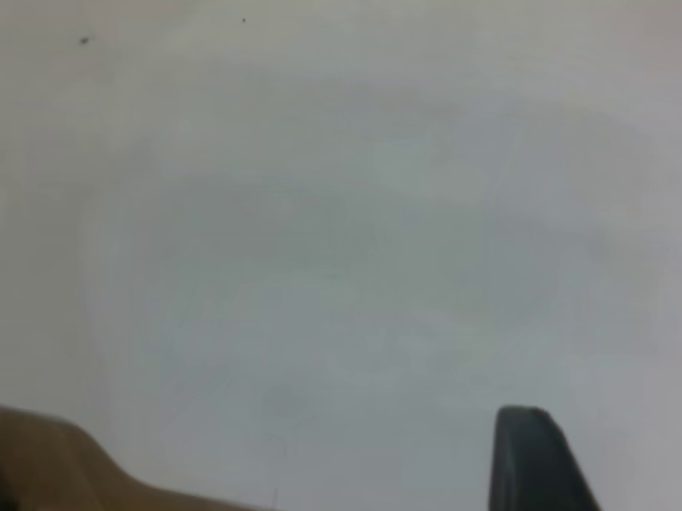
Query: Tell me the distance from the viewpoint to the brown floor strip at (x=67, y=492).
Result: ~124.3 cm
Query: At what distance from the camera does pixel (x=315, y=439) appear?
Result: ~41.1 cm
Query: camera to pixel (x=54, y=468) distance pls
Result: ~125.9 cm
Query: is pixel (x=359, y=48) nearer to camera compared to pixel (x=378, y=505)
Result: No
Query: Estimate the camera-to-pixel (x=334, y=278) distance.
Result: ~44.8 cm
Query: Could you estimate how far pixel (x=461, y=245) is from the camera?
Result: ~45.7 cm
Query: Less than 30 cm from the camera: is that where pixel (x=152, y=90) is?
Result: No
